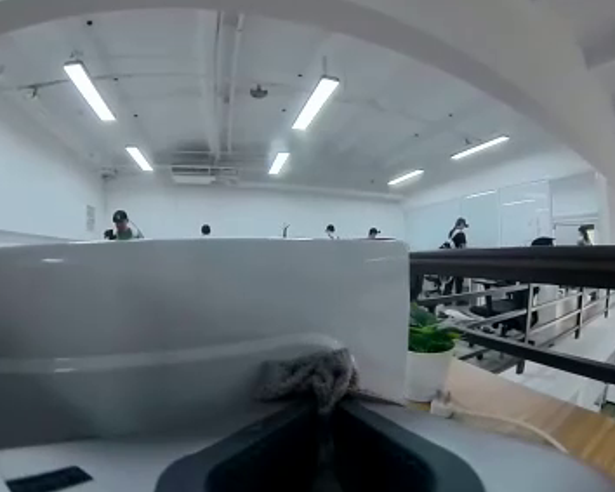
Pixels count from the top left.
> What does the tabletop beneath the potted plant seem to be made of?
It seems to be made of wood or a wood-look material.
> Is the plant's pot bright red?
No, the plant's pot is white.
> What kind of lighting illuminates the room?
Bright, long white light fixtures on the ceiling illuminate the room.
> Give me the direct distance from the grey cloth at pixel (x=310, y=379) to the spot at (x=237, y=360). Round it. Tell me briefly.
I get 3cm.
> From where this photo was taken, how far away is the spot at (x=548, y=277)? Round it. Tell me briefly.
Depth: 41cm.
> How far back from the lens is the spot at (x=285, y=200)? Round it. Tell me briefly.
Looks like 544cm.
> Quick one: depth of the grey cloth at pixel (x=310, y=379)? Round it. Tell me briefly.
Around 10cm.
